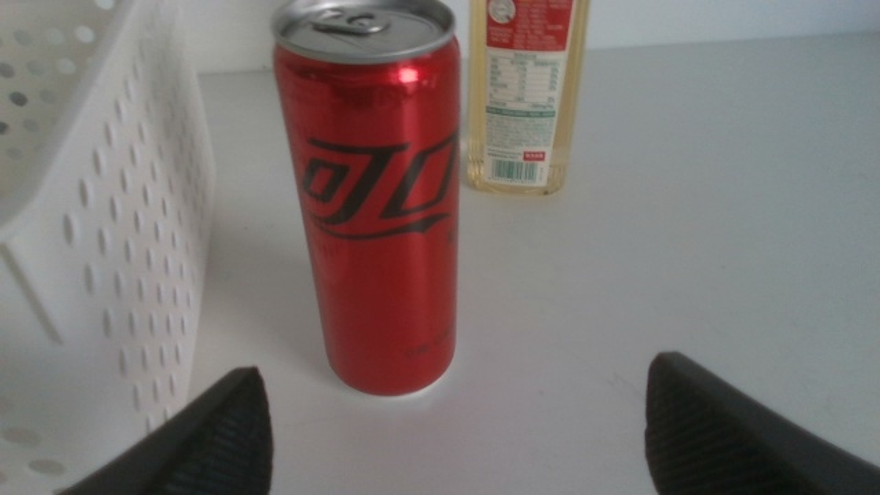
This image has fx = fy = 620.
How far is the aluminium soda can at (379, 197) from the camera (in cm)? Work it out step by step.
True size ~ 5.2 cm
Opposite edges: (299, 197), (458, 197)
Apparent size = 458 - 299 = 159 px
Distance = focal length * true size / apparent size = 620 * 5.2 / 159 = 20.3 cm
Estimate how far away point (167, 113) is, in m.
0.26
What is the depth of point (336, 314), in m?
0.23
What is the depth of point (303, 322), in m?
0.29
